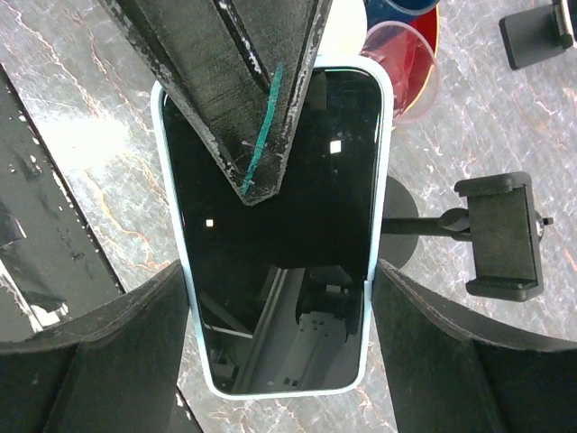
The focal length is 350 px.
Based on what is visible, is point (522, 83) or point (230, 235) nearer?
point (230, 235)

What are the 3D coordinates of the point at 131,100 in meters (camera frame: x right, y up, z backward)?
(-0.132, 0.099, -0.297)

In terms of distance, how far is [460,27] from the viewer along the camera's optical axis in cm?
43.7

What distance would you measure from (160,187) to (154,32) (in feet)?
0.768

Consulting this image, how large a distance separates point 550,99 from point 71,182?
2.004 feet

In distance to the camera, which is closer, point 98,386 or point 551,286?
point 98,386

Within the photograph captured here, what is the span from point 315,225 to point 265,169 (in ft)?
0.100

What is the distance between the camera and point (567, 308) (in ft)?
1.688

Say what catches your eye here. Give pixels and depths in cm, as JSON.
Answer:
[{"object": "black phone stand", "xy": [500, 236], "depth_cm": 20.9}]

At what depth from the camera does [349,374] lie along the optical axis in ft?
0.522

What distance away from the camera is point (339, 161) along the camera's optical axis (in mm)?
119

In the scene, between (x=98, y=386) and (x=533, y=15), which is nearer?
(x=98, y=386)

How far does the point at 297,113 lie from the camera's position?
4.04 inches

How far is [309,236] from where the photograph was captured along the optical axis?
0.426 feet

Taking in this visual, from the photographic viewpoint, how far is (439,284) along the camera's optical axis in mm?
422

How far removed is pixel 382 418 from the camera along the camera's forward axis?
0.391 m

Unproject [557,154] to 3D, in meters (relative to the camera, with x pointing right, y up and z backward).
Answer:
(0.394, 0.091, -0.507)

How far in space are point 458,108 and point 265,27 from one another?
419 millimetres
